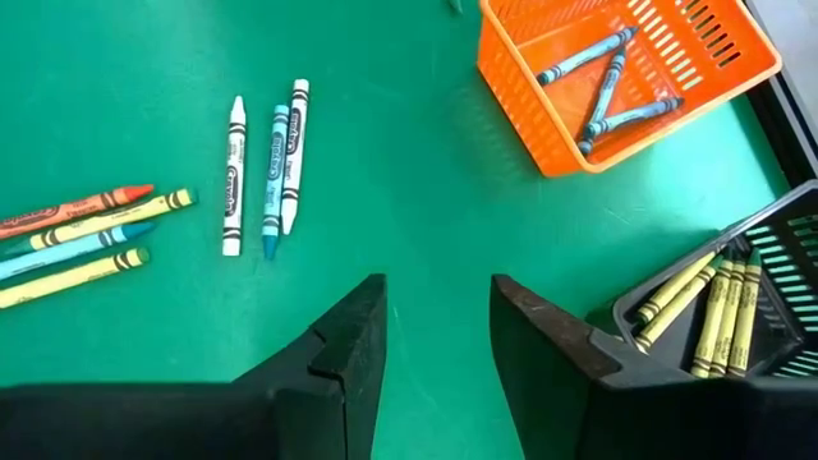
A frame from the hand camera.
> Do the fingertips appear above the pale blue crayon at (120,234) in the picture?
No
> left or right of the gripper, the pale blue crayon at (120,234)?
Left
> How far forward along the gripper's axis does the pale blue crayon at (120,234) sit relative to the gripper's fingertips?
10.3 centimetres
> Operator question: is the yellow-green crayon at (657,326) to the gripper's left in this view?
No
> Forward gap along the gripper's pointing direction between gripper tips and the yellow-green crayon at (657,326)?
11.3 centimetres
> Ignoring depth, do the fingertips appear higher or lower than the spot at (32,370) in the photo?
Higher
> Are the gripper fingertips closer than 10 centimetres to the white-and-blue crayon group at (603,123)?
No
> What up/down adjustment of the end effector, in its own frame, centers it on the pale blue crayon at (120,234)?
Down by 2.2 centimetres
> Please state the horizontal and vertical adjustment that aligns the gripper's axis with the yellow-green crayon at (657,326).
Right by 13.7 centimetres and down by 8.5 centimetres
